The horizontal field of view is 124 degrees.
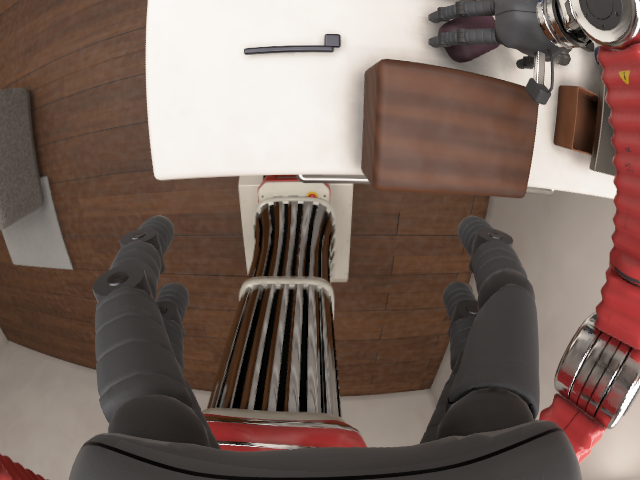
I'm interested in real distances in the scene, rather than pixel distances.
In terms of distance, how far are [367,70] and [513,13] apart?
0.193 meters

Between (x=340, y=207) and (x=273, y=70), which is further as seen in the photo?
(x=340, y=207)

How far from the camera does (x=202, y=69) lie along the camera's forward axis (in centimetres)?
33.9

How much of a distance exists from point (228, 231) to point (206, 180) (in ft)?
0.910

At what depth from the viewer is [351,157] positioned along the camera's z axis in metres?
0.402

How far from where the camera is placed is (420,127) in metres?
0.290

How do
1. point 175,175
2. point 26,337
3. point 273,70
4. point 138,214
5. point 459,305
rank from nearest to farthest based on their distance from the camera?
point 459,305 < point 273,70 < point 175,175 < point 138,214 < point 26,337

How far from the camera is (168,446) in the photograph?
0.101 ft

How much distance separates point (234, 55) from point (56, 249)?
200.1 centimetres

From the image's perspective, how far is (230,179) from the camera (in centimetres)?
130.8

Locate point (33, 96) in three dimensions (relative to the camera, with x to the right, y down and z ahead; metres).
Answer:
(-1.708, -0.855, 1.005)

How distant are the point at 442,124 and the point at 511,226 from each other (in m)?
1.179

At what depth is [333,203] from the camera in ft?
4.054

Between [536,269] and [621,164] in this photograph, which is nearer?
[621,164]

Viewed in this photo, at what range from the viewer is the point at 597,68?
0.313 metres

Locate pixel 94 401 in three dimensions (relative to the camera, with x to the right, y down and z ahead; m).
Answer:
(-1.859, 1.332, 1.669)

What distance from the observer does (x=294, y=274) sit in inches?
33.06

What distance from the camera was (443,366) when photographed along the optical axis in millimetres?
1851

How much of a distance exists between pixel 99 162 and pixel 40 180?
1.834ft

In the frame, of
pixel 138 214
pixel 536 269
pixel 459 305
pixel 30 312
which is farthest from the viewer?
pixel 30 312

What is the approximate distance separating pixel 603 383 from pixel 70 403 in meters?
3.016

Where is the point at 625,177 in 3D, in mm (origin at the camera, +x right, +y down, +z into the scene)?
(243, -50, 140)

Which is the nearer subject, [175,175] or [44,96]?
[175,175]
